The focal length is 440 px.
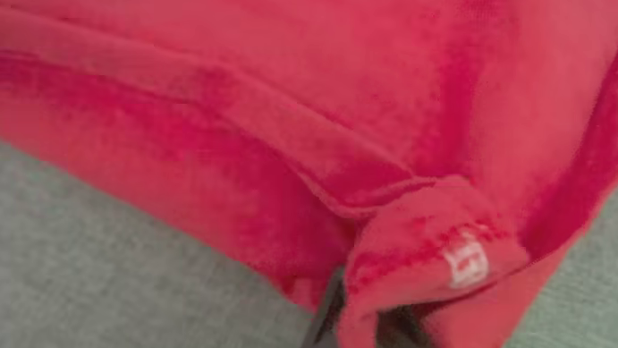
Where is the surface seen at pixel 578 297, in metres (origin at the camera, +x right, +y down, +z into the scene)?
(0.076, 0.035, 0.117)

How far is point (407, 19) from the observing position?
138 millimetres

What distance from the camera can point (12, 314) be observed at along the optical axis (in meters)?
0.11

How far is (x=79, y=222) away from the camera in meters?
0.12

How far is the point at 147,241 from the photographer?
0.371ft

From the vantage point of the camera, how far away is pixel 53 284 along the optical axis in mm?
109

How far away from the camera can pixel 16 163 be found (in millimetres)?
120

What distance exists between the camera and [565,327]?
4.45 inches

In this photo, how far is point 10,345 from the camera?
0.340ft

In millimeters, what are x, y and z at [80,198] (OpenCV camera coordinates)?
(-57, 6, 117)

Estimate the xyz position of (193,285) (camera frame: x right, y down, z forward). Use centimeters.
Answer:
(-2.8, 2.7, 11.0)

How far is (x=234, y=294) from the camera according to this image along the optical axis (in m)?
0.11
